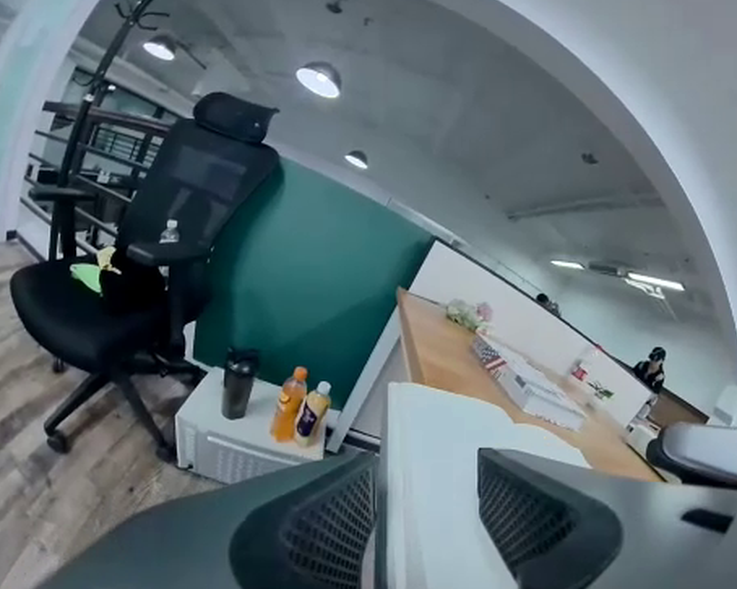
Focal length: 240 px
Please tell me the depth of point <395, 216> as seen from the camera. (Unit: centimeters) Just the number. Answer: 86.2
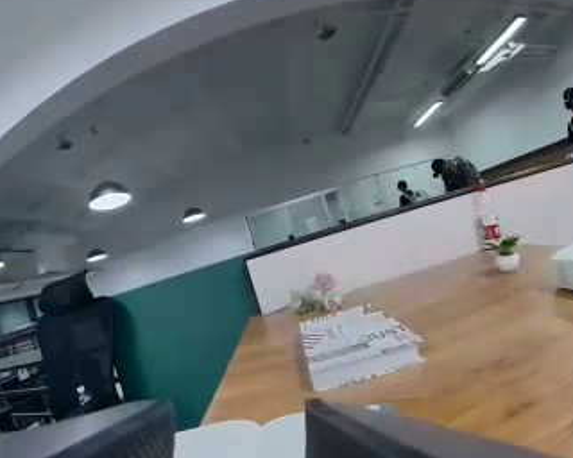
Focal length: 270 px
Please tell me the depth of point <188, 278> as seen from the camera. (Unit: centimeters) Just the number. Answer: 99.1
